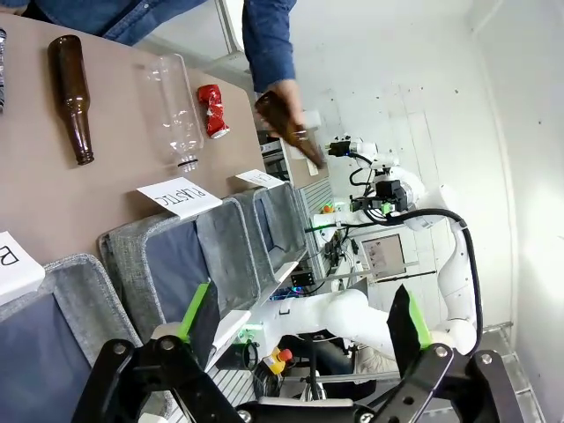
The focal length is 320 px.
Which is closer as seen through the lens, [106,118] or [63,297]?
[63,297]

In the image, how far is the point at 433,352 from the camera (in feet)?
0.286

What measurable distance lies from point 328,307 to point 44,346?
68.8 cm

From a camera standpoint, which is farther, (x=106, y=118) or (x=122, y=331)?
(x=106, y=118)

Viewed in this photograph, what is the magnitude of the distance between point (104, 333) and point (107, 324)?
1.5cm

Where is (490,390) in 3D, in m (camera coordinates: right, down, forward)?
(0.063, 0.050, 0.068)

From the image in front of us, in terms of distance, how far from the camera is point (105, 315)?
0.313 m

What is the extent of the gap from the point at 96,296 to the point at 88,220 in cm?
13.5

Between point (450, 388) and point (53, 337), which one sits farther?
point (53, 337)

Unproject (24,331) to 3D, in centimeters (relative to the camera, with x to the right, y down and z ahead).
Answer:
(-27.2, 12.3, 25.5)

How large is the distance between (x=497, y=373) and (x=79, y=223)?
0.454 m

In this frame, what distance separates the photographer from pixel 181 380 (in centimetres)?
8.3

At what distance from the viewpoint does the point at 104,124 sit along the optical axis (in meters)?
0.436

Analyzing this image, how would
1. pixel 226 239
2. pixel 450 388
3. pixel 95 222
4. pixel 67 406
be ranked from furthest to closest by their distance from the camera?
pixel 226 239 → pixel 95 222 → pixel 67 406 → pixel 450 388

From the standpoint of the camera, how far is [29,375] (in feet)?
0.801

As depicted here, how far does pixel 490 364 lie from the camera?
0.257 ft

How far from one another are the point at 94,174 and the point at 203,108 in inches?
14.71

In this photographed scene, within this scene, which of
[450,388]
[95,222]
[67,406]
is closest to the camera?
[450,388]

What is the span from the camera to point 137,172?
0.502 meters

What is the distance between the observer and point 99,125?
426 mm

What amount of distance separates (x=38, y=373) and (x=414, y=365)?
37.4cm

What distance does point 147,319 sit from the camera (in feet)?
1.246

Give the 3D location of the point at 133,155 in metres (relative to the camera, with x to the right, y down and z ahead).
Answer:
(-0.238, -0.106, 0.497)
